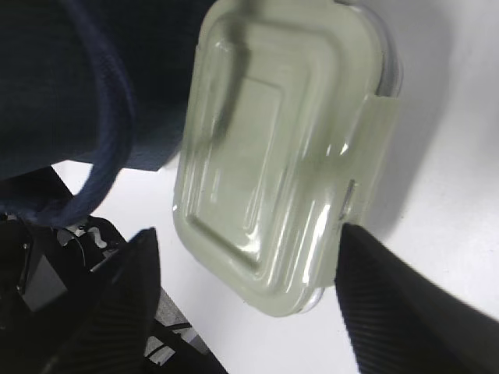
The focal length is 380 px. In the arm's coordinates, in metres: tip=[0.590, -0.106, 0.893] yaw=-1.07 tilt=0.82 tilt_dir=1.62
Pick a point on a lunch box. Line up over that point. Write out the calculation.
Lunch box: pixel (281, 140)
Spot straight below the gripper: (328, 225)
Gap right in the image ≈ -0.026 m
Gap up in the image ≈ 0.034 m
Image right, in the arm's axes = (cos(yaw), sin(yaw)) = (cos(-1.07), sin(-1.07)) = (0.480, -0.877)
Image up, in the arm's axes = (-sin(yaw), cos(yaw)) = (0.877, 0.480)
Move = gap right × image right + gap up × image up = -0.026 × (0.480, -0.877) + 0.034 × (0.877, 0.480) = (0.017, 0.039) m
New position = tip + move = (0.590, -0.106) + (0.017, 0.039) = (0.607, -0.067) m
Length of the move = √(0.017² + 0.039²) = 0.043 m
Already lined up (within 0.02 m)? 0.043 ≥ 0.02, so no
